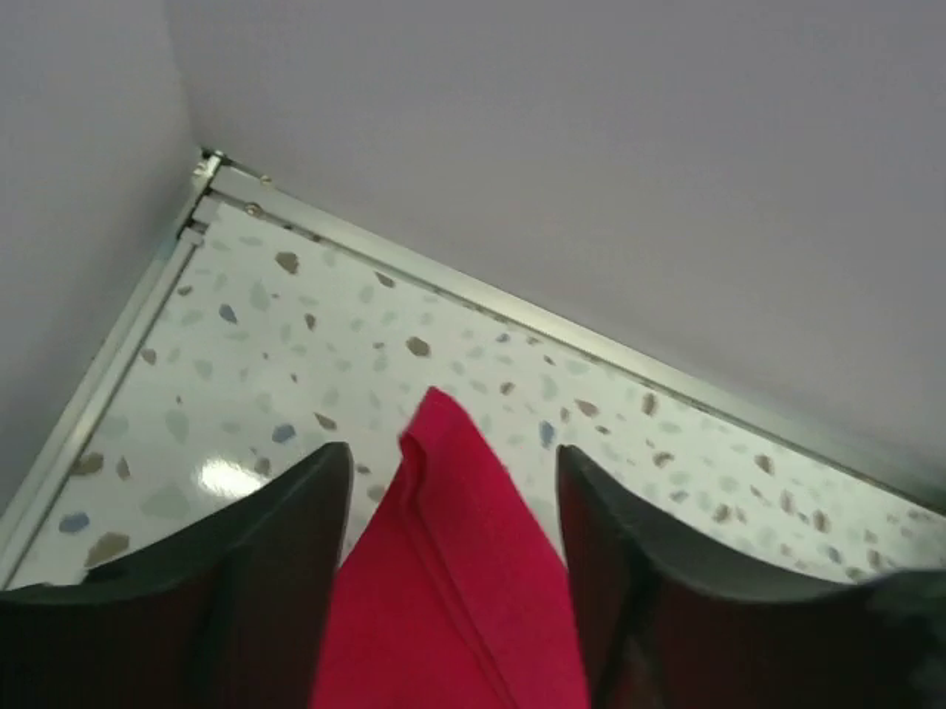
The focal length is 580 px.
How far are the pincers' tips from the red cloth at <451, 616>? Tell me briefly.
It's 27.5cm.

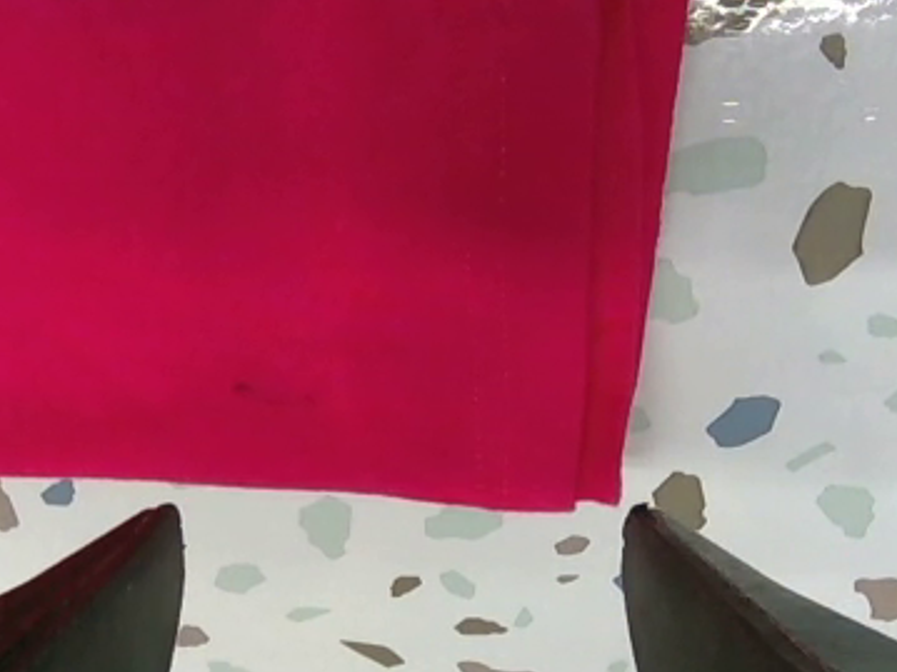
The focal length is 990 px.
How far are the pincers' tips from the red cloth at <86, 136>? Tell me briefly.
It's 8.8cm.

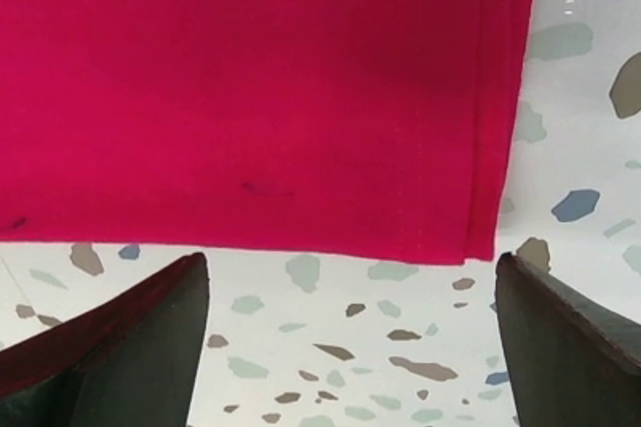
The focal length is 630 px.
How far are the pincers' tips from the red cloth at <203, 23>? Tell me briefly.
It's 7.5cm.

